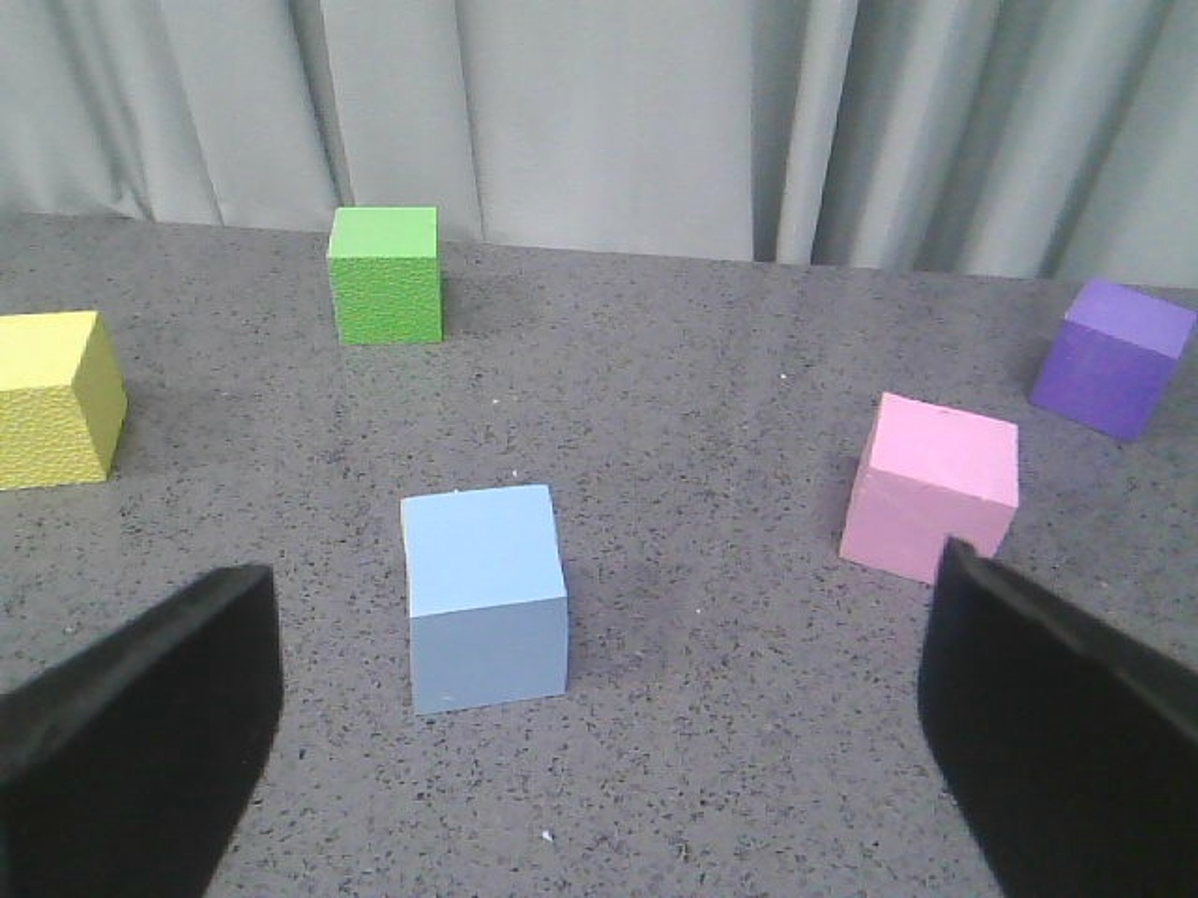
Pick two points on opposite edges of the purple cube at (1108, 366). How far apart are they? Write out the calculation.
Physical size: about 8.0 cm
Endpoints: (1085, 423), (1140, 294)
Apparent size = sqrt((1140 - 1085)^2 + (423 - 294)^2) = 140 px
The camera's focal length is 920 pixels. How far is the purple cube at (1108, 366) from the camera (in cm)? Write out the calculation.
Distance = focal length * physical size / apparent size = 920 * 8.0 / 140 = 52.6 cm
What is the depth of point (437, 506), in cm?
36.7
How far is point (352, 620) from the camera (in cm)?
39.6
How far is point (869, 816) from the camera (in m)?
0.340
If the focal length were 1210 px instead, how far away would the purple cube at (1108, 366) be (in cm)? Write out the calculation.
Distance = focal length * physical size / apparent size = 1210 * 8.0 / 140 = 69.1 cm
